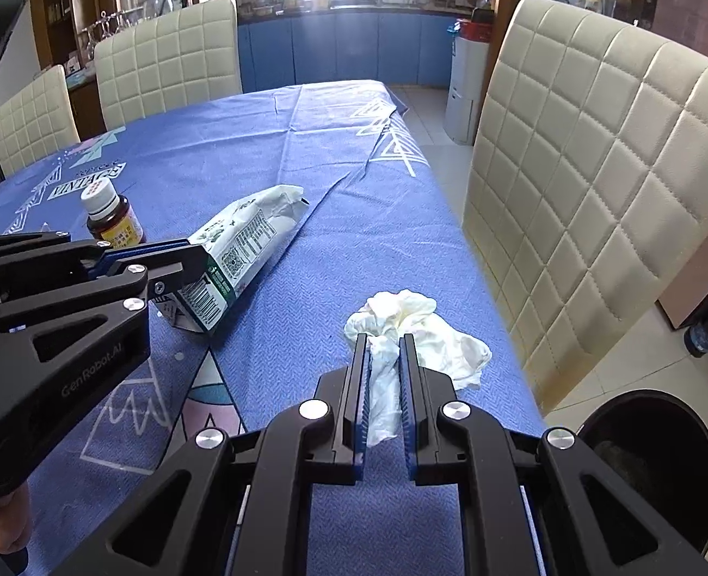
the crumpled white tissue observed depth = 5 inches.
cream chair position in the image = (604,178)
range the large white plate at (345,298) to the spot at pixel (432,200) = Not in view.
